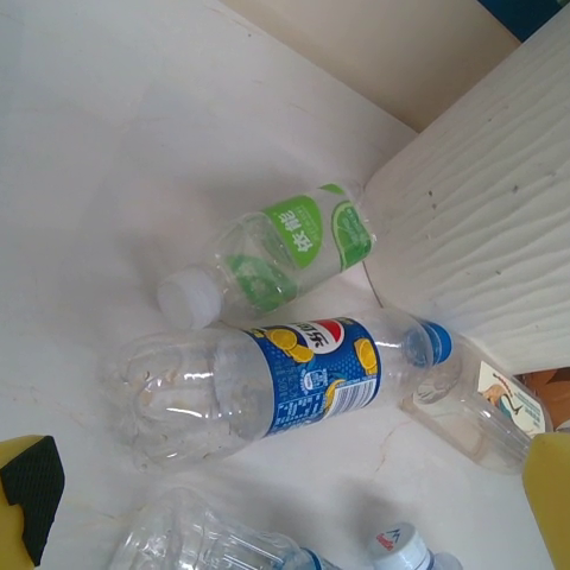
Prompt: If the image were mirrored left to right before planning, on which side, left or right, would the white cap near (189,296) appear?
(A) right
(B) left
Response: (A) right

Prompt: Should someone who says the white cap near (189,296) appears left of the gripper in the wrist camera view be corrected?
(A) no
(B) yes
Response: (A) no

